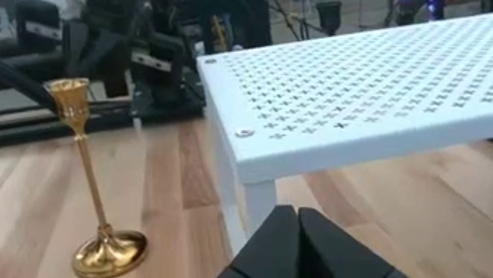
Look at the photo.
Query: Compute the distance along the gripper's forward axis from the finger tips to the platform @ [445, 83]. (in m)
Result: 0.182
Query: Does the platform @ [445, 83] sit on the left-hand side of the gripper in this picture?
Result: Nope
